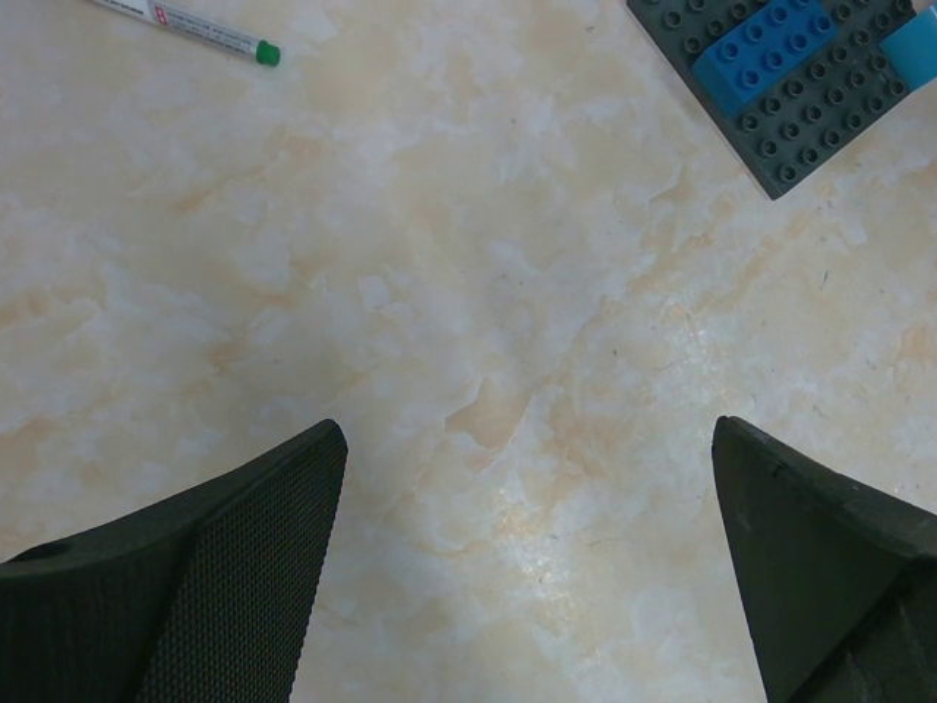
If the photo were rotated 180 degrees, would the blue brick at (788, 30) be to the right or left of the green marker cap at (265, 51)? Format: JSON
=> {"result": "left"}
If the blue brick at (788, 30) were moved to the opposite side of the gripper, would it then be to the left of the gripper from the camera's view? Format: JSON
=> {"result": "yes"}
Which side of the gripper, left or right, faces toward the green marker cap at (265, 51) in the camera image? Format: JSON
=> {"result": "left"}
